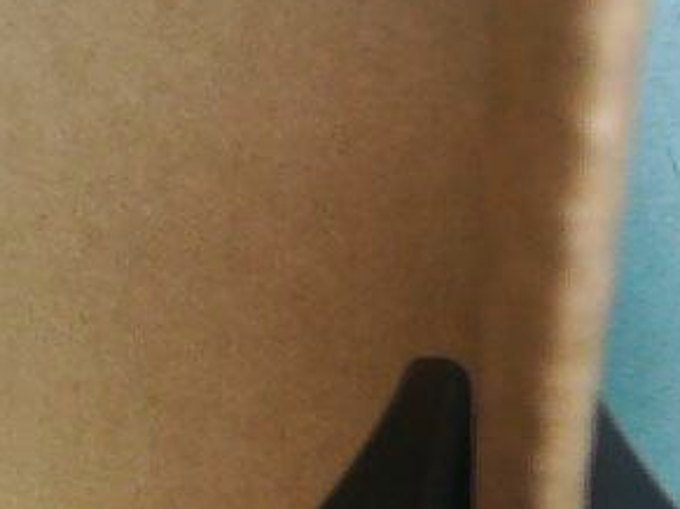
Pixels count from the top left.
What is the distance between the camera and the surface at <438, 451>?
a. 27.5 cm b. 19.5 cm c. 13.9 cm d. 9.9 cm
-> d
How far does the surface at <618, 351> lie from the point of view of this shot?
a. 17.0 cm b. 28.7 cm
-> b
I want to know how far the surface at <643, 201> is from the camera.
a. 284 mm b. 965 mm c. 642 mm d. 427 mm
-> a
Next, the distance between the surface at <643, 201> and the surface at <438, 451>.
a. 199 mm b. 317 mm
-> a
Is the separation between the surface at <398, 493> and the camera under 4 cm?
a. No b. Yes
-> a
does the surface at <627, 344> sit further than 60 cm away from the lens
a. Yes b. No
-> b
